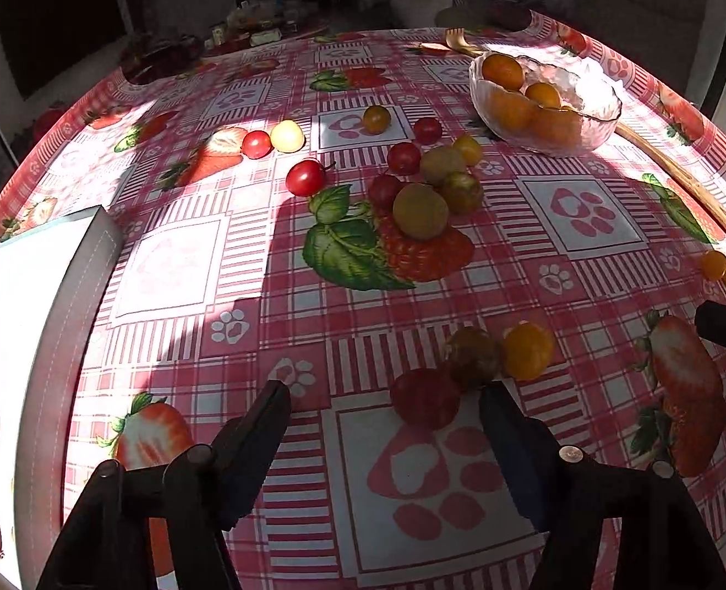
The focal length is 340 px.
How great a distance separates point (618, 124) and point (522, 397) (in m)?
0.295

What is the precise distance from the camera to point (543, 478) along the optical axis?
60mm

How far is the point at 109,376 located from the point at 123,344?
19 millimetres

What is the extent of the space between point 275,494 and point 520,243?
0.521ft

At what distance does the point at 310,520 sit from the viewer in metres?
0.098

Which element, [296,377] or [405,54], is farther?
[405,54]

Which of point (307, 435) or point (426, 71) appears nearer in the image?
point (307, 435)

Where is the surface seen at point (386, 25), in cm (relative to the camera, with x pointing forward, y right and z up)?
(227.2, 15.9, 234.6)

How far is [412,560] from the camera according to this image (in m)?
0.087

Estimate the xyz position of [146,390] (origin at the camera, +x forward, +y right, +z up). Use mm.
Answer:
(130, -100, -43)

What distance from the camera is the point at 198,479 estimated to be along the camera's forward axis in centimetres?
6.0

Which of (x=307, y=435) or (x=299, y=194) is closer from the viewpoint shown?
(x=307, y=435)

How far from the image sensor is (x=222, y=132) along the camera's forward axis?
0.848 ft

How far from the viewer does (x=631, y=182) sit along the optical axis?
18.7 cm

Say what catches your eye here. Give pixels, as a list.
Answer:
- white tray [50, 338]

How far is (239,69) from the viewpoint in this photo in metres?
0.393

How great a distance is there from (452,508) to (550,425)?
0.048m

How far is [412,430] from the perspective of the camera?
11.4 cm
